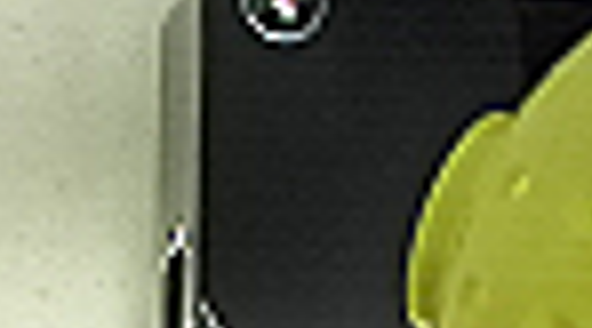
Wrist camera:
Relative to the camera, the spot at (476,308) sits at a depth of 10.3 cm.
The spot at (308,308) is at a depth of 42.2 cm.
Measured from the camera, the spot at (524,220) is 9.7 cm away.
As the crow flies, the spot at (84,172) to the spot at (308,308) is 40.2 cm.
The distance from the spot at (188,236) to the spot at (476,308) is 35.6 cm.
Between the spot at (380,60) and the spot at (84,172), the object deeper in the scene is the spot at (84,172).
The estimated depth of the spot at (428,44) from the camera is 49.9 cm.
